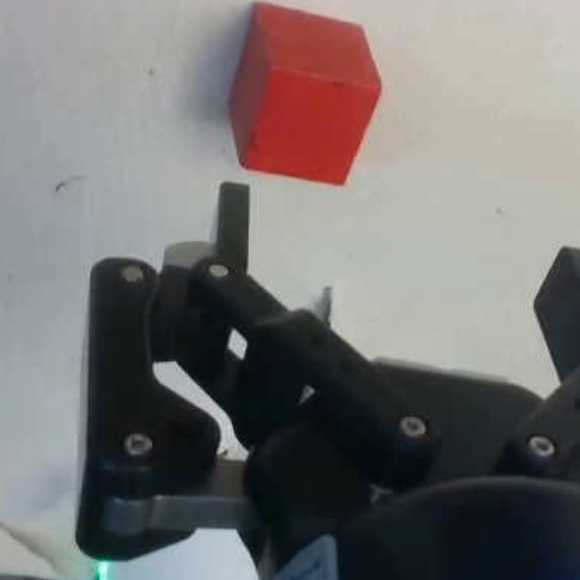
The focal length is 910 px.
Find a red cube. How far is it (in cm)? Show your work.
Location: (303, 95)
Opposite edges: (284, 175), (324, 17)
Span in the image = sqrt((324 - 284)^2 + (175 - 17)^2) = 163 px
Actual span ≈ 6.8 cm
Depth = focal length * actual span / span in the image = 910 * 6.8 / 163 = 38.0 cm
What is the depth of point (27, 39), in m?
0.389
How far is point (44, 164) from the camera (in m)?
0.436
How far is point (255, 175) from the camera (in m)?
0.455
